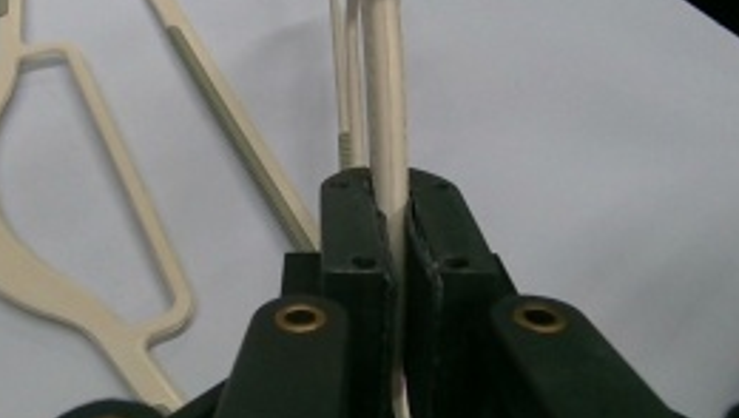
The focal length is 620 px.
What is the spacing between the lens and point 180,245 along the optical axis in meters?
0.24

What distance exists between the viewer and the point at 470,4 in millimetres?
396

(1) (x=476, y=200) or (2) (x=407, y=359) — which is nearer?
(2) (x=407, y=359)

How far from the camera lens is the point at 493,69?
360 millimetres

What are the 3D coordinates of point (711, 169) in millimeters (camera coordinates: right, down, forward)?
(189, -22, 355)

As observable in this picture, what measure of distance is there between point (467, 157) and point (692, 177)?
131 mm

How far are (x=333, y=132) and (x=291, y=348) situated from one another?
0.24m

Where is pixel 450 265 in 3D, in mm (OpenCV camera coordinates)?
(11, 8, 84)

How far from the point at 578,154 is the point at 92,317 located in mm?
249

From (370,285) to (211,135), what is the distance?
0.21 m

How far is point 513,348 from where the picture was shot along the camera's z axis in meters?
0.07

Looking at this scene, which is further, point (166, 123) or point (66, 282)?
point (166, 123)

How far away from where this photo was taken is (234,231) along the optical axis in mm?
247

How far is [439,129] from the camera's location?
0.32 metres

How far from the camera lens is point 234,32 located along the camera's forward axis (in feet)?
1.05

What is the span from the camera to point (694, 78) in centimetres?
40.9

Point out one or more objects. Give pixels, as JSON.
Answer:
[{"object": "raised cream hanger", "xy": [387, 83]}]

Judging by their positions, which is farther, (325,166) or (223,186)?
(325,166)
